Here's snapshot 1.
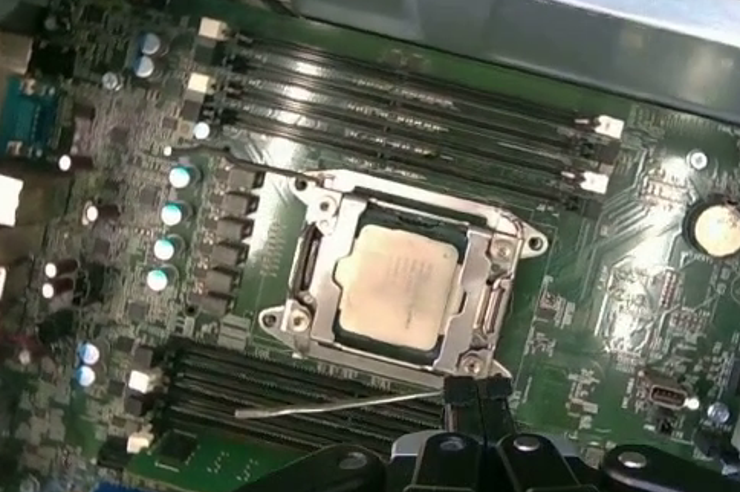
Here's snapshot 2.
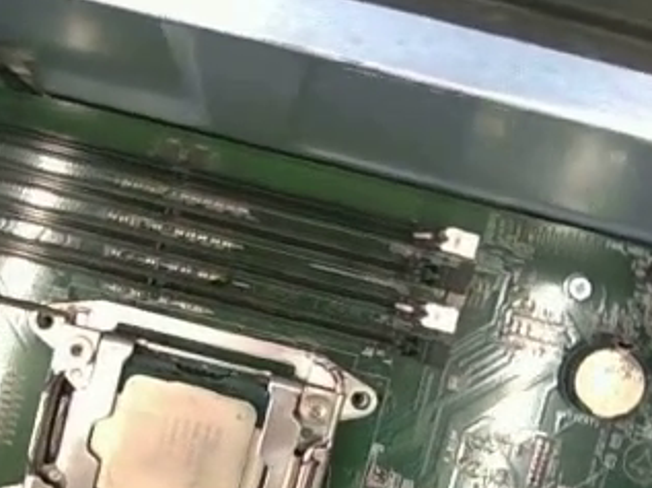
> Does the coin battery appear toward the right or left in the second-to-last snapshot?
Right
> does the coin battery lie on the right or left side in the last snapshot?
Right
